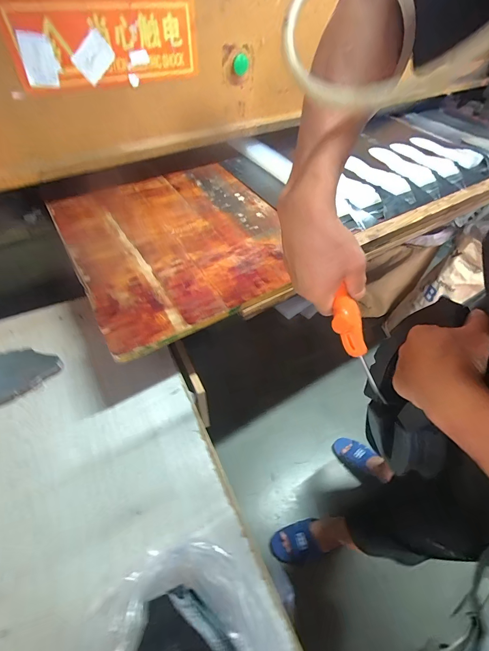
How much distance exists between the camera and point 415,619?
0.931 meters

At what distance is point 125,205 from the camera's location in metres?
0.720

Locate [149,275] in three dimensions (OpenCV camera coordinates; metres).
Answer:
(-0.179, -0.093, 0.567)

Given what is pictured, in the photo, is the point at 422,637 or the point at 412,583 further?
the point at 412,583

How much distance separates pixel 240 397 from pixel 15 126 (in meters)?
1.248

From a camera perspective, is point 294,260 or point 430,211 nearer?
point 294,260

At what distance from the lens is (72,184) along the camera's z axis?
705 mm

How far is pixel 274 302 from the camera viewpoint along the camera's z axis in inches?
22.70

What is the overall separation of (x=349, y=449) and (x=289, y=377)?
454 mm

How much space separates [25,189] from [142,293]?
40.5 centimetres

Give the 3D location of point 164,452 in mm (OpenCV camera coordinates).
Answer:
(-130, 206, 491)

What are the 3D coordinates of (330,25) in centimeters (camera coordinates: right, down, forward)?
(7.8, -27.5, 27.7)

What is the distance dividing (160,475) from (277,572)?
2.149ft

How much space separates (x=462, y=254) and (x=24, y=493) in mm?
1384

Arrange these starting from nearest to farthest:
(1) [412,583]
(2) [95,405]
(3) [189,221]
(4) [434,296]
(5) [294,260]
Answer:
(5) [294,260] < (2) [95,405] < (3) [189,221] < (1) [412,583] < (4) [434,296]

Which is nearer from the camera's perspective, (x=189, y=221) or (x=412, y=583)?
(x=189, y=221)

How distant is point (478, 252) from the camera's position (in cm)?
105.1

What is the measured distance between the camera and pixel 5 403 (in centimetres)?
53.7

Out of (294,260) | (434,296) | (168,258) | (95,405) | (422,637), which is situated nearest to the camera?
(294,260)

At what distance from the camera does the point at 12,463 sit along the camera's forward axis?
0.481 meters

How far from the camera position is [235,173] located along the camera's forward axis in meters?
0.855

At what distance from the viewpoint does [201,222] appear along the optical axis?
68.6 cm

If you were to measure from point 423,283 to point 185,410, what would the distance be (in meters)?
1.222
